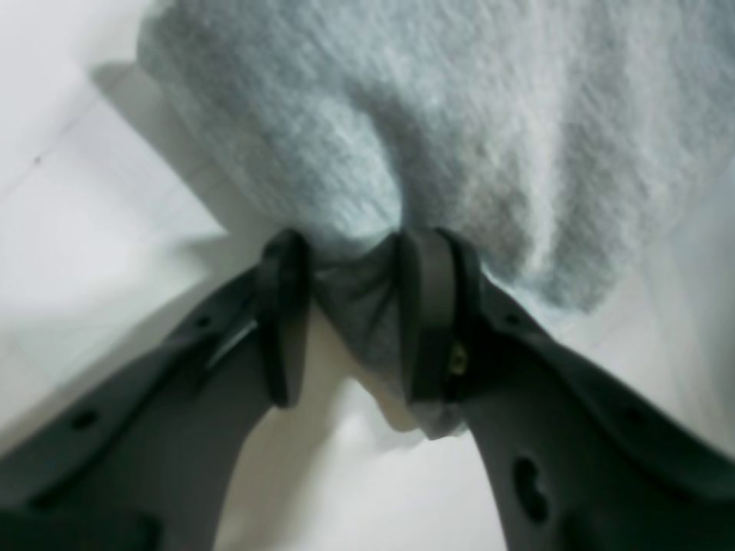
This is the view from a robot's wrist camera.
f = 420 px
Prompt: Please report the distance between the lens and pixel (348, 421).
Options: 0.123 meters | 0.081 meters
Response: 0.123 meters

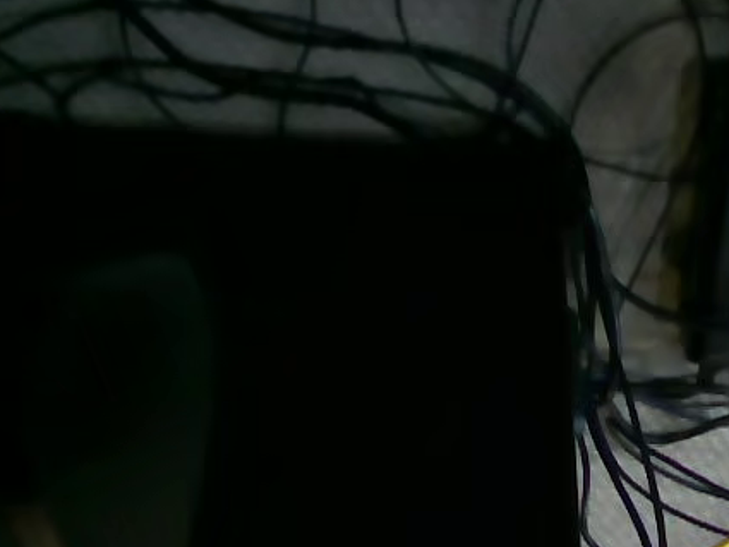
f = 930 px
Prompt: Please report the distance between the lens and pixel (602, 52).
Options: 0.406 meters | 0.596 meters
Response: 0.596 meters

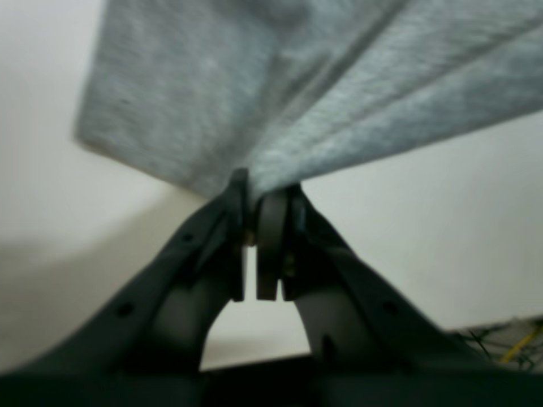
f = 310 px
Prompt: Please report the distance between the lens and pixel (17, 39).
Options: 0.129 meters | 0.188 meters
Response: 0.188 meters

